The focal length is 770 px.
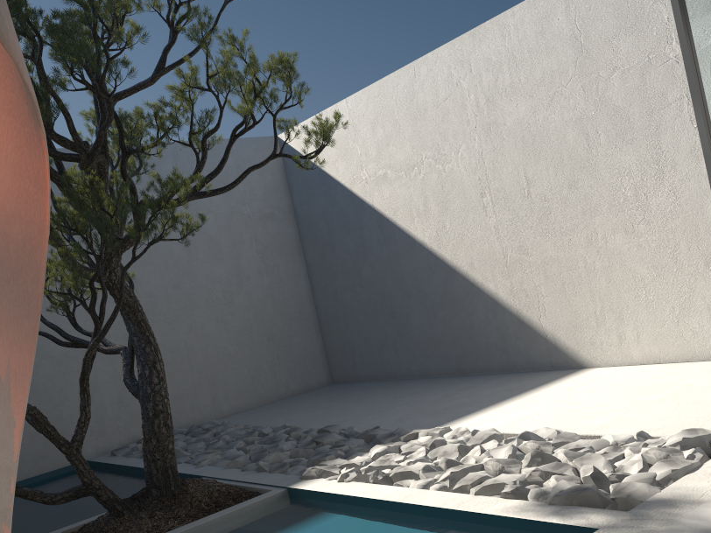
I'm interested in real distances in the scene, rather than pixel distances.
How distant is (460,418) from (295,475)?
1179 mm

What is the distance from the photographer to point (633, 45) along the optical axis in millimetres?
5114

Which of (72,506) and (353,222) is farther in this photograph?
(353,222)

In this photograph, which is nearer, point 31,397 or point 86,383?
point 86,383

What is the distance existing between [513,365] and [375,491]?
117 inches

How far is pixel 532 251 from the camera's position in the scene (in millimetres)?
6003

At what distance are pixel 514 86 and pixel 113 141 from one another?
2.99 m

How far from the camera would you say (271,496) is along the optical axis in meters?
4.06

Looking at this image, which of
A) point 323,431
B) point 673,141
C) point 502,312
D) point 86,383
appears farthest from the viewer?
point 502,312

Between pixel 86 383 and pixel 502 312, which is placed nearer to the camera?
pixel 86 383

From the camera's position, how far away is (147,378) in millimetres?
4110

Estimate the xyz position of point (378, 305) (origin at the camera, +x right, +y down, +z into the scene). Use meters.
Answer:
(0.23, 0.38, 7.57)

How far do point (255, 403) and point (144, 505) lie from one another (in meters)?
3.79

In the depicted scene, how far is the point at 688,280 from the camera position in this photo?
16.6 ft

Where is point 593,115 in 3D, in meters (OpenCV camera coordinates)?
(1.66, -1.06, 5.42)

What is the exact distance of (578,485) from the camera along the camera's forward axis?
2945mm

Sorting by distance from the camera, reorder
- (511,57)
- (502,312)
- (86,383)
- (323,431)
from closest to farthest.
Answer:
(86,383) < (323,431) < (511,57) < (502,312)

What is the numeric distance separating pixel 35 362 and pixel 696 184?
5354 mm

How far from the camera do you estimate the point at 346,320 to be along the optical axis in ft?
26.3

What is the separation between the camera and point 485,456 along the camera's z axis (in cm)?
370

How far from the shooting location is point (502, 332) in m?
6.37

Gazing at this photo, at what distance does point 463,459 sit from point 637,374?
1.87m

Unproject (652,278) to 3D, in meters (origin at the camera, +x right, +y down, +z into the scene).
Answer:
(2.03, 0.08, 5.24)
